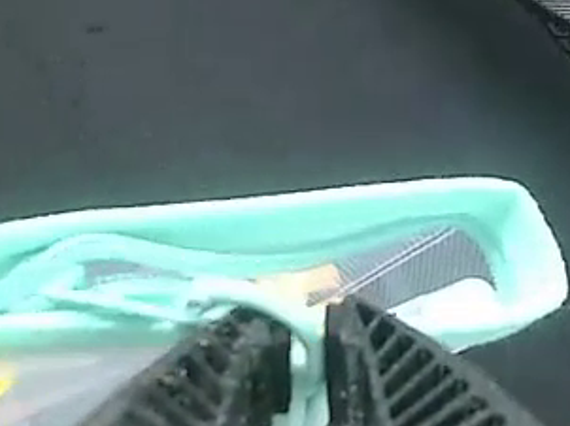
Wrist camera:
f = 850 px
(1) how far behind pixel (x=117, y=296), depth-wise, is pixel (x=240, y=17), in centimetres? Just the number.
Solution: 32.2
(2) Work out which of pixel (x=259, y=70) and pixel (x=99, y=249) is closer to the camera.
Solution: pixel (x=99, y=249)
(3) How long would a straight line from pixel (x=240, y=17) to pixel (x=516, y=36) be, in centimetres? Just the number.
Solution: 17.4
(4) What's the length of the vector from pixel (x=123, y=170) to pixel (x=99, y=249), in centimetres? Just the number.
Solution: 26.1
